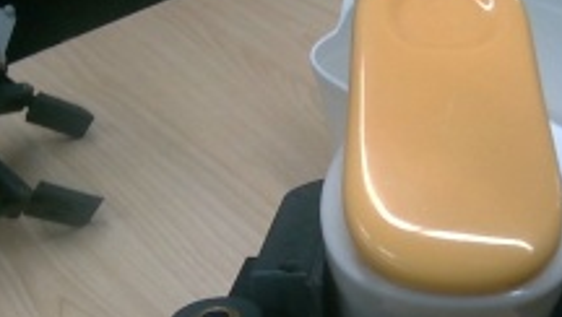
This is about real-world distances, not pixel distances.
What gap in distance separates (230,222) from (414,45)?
30.1 cm

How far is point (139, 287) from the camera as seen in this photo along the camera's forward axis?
349mm

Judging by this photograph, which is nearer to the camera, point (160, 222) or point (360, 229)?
point (360, 229)

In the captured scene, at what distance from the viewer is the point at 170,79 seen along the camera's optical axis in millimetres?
509

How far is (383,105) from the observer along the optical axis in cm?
7.8

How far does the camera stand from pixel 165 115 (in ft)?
1.544

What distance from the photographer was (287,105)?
0.460 meters

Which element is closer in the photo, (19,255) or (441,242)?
(441,242)

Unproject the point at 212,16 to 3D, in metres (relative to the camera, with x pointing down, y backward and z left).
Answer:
(-0.138, -0.580, 0.064)

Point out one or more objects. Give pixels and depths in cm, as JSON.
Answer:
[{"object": "orange flip lid", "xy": [446, 120], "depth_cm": 7.6}]

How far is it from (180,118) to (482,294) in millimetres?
416

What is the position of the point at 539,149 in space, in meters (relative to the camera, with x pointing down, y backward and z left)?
(-0.001, -0.071, -0.034)

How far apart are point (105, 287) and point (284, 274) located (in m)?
0.305

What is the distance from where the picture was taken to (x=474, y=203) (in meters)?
0.067

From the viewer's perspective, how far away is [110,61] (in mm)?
542

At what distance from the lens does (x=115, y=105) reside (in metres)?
0.492

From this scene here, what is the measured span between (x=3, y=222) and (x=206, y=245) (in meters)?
0.142

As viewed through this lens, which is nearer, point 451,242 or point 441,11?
point 451,242
